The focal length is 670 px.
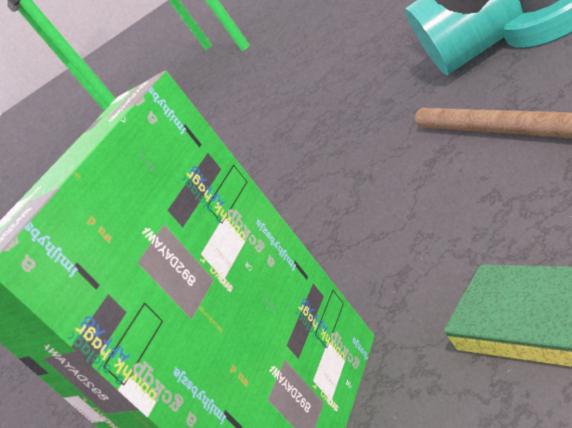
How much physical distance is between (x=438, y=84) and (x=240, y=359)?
1.957 ft

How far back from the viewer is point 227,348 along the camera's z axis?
46.4 centimetres

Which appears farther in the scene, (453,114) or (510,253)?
(453,114)

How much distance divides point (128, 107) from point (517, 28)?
57.9cm

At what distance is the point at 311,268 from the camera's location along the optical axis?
1.835 ft

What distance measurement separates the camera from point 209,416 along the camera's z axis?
43.7 centimetres

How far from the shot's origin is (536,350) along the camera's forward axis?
0.469 meters

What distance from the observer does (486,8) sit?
2.795 ft

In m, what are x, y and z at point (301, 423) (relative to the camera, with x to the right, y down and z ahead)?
(0.012, 0.157, 0.503)

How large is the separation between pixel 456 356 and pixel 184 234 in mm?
237

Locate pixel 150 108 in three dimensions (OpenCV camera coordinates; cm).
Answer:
(-9.3, -7.3, 46.4)

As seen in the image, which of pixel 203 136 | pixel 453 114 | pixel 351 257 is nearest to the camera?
pixel 203 136

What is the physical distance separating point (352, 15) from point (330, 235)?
0.822 metres

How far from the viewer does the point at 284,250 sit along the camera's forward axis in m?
0.538

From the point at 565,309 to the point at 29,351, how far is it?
13.92 inches

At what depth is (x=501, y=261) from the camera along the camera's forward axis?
22.99 inches

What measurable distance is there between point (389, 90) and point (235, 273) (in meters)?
0.616

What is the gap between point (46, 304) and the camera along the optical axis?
0.368 meters

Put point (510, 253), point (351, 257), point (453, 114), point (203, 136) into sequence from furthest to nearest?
1. point (453, 114)
2. point (351, 257)
3. point (510, 253)
4. point (203, 136)

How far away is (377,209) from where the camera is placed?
0.777 meters

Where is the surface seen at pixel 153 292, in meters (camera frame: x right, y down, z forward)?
(-0.084, 0.050, 0.427)
